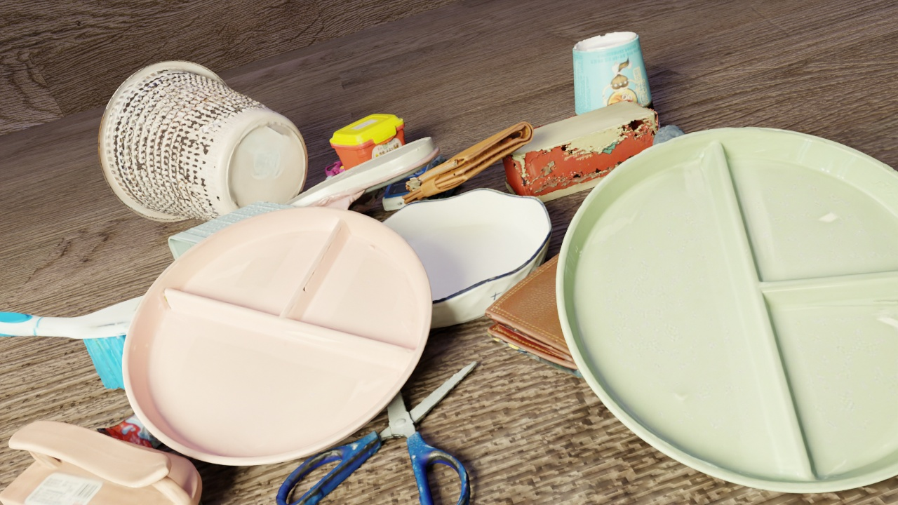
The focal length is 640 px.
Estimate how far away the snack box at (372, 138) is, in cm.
89.1
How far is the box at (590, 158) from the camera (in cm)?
72.3
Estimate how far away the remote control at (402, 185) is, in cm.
83.2
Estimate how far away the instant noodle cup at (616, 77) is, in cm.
80.5
